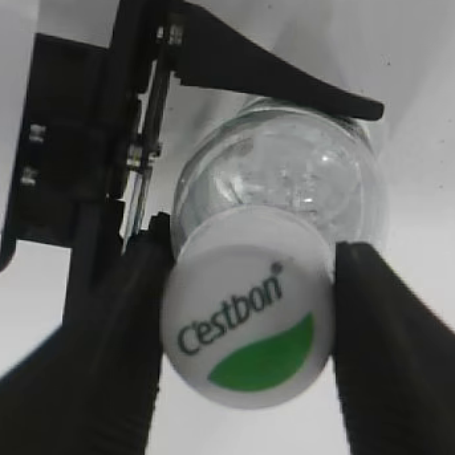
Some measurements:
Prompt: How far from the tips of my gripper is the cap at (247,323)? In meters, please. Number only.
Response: 0.007

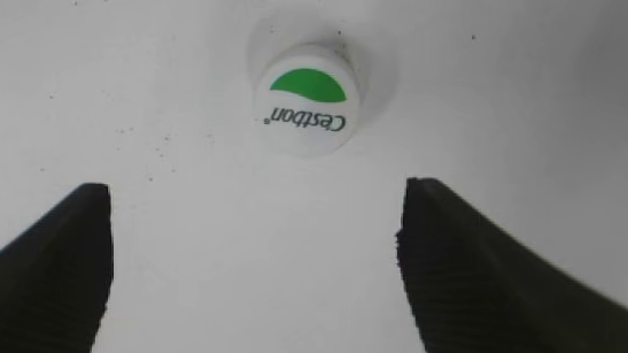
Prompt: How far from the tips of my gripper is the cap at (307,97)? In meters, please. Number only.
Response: 0.048

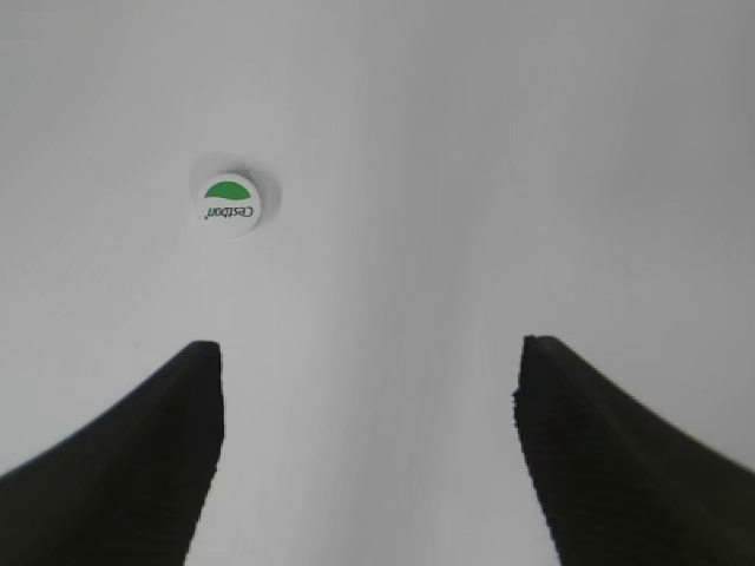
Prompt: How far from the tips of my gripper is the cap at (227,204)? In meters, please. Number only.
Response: 0.183

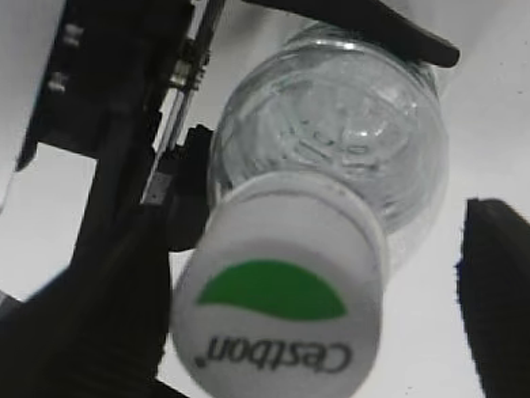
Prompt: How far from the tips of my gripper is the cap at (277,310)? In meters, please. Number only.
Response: 0.029

